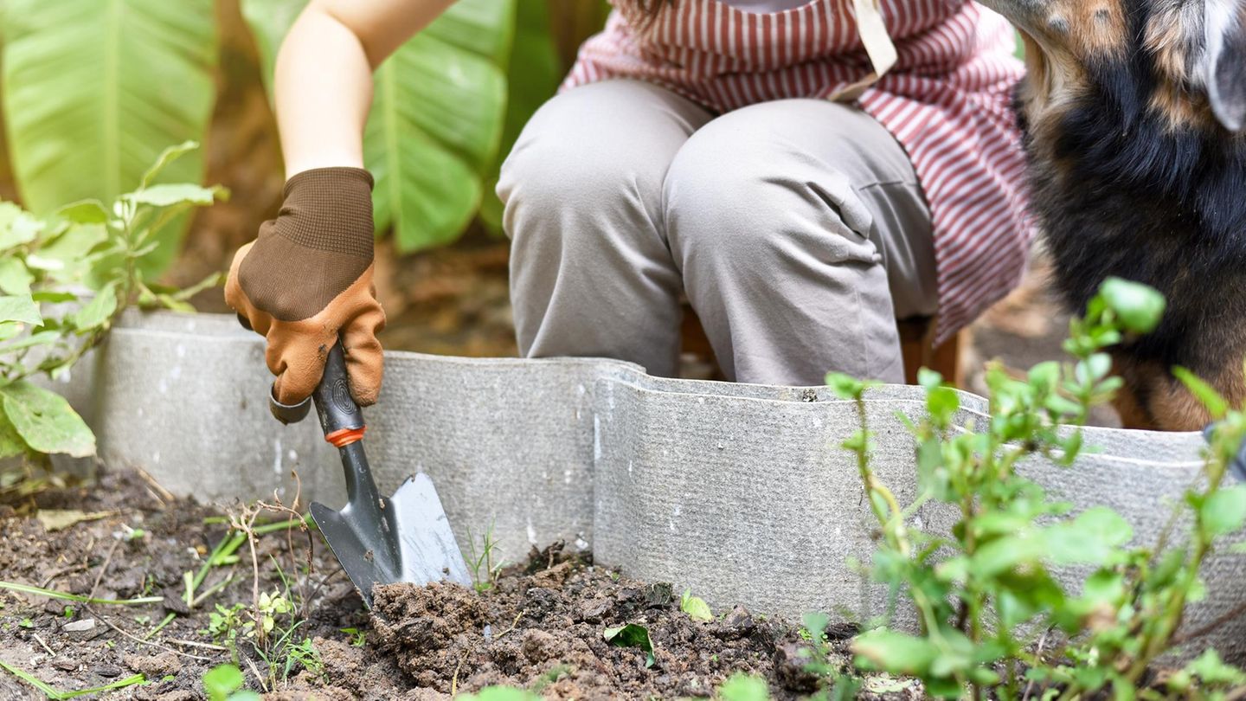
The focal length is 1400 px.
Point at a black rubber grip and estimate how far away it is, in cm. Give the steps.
Pixel: (337, 395)
Opposite edges: (333, 344), (339, 430)
Size in pixels = sqrt((339 - 333)**2 + (430 - 344)**2) = 86 px
Real size ~ 6.7 cm
Distance = focal length * real size / size in pixels = 1400 * 6.7 / 86 = 109.1 cm
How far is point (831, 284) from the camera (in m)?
1.094
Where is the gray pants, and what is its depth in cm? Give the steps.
Pixel: (714, 234)
Opposite edges: (504, 203), (931, 263)
Size in pixels = sqrt((931 - 504)**2 + (263 - 203)**2) = 431 px
Real size ~ 34.6 cm
Distance = focal length * real size / size in pixels = 1400 * 34.6 / 431 = 112.4 cm
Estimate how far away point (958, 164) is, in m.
1.214
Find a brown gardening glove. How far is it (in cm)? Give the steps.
Pixel: (313, 285)
Opposite edges: (303, 399), (316, 170)
Size in pixels = sqrt((316 - 303)**2 + (399 - 170)**2) = 229 px
Real size ~ 17.6 cm
Distance = focal length * real size / size in pixels = 1400 * 17.6 / 229 = 107.6 cm
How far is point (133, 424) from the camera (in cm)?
126.6
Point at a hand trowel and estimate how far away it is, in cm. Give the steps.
Pixel: (371, 514)
Opposite edges: (314, 392), (419, 582)
Size in pixels = sqrt((419 - 314)**2 + (582 - 392)**2) = 217 px
Real size ~ 16.8 cm
Distance = focal length * real size / size in pixels = 1400 * 16.8 / 217 = 108.4 cm
